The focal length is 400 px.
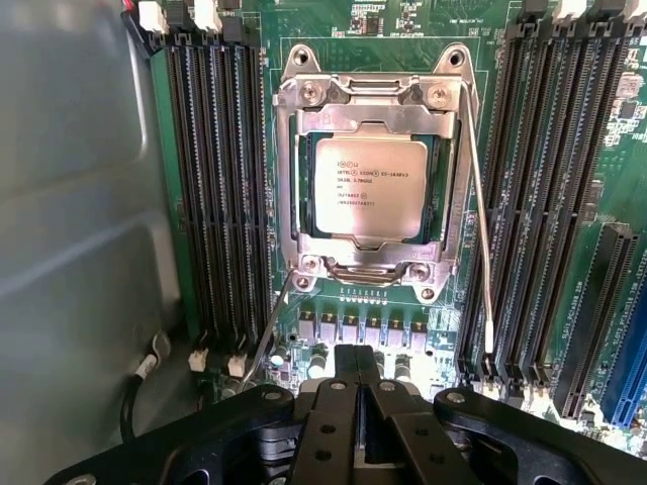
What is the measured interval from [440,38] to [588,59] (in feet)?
0.16

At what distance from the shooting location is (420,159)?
0.492ft

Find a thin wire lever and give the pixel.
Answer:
[484,254]

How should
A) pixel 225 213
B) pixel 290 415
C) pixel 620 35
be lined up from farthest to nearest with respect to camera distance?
pixel 225 213
pixel 620 35
pixel 290 415

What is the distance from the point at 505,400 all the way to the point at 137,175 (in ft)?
0.61

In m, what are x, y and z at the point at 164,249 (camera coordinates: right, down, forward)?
(-0.077, 0.001, 0.192)

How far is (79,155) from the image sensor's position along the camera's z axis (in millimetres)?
134

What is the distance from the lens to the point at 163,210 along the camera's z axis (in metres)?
0.19

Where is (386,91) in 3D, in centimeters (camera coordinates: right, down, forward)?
(2.3, -5.7, 14.5)

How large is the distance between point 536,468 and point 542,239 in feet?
0.33

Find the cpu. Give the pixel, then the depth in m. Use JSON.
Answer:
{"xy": [369, 186], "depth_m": 0.158}

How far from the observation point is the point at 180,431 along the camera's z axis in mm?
87

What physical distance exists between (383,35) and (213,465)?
145 millimetres

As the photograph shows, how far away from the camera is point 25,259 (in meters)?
0.12

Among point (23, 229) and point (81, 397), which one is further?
point (81, 397)

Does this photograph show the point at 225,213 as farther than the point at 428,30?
Yes

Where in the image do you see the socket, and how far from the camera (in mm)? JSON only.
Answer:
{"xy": [288, 202], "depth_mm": 171}

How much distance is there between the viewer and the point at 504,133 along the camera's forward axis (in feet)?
0.48

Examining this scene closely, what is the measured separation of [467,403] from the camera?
101 mm

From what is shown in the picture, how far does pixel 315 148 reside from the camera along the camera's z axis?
15.6 cm
